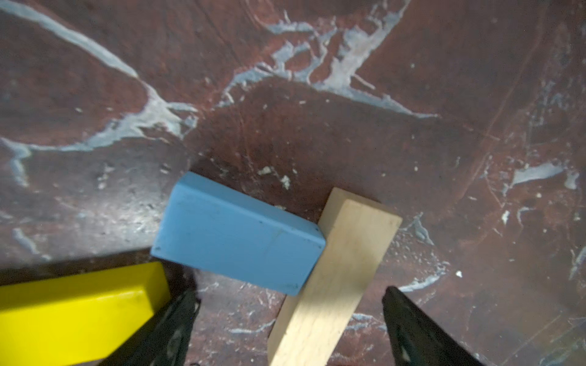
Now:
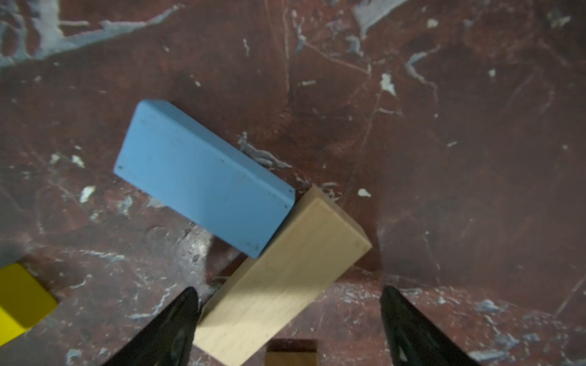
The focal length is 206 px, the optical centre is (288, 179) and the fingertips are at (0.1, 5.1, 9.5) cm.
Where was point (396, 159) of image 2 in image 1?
[485, 259]
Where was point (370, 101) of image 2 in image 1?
[493, 222]
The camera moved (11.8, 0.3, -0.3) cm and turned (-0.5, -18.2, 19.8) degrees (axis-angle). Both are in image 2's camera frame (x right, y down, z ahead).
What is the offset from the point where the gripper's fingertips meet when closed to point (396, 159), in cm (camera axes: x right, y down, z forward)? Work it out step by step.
In image 1: (485, 259)
Lens distortion: small
With the camera's turn undone = (485, 259) rotated by (0.5, 18.2, -19.8) degrees = (703, 175)
Disparity in x = 703 - 396 = 307 px
Pixels from centre = 703 - 288 = 415 px
Depth = (focal length * move right - pixels from centre * move ahead) / disparity = (206 * 11.8 - 415 * (-0.3)) / 307 = (2430.8 - (-124.5)) / 307 = 2555.3 / 307 = 8.3 cm
Right of the camera = (x - centre x) * depth / focal length = (396 - 288) * 8.3 / 206 = 4.4 cm
Down from the camera = (y - centre y) * depth / focal length = (159 - 179) * 8.3 / 206 = -0.8 cm
From the fingertips = (right, down, depth) - fingertips = (4.4, -0.8, 8.3) - (0.1, 5.1, 9.5) = (4.3, -5.9, -1.2) cm
Between the fingers? no
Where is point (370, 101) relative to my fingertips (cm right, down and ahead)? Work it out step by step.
In image 1: (493, 222)
Lens distortion: small
With the camera's turn undone = (493, 222) rotated by (0.5, 18.2, -19.8) degrees = (697, 115)
Disparity in x = 697 - 370 = 327 px
Pixels from centre = 697 - 288 = 409 px
Depth = (focal length * move right - pixels from centre * move ahead) / disparity = (206 * 11.8 - 409 * (-0.3)) / 327 = (2430.8 - (-122.7)) / 327 = 2553.5 / 327 = 7.8 cm
Right of the camera ~ 3.1 cm
Down from the camera ~ -2.8 cm
From the fingertips = (right, down, depth) - fingertips = (3.1, -2.8, 7.8) - (0.1, 5.1, 9.5) = (3.0, -7.9, -1.7) cm
Between the fingers? no
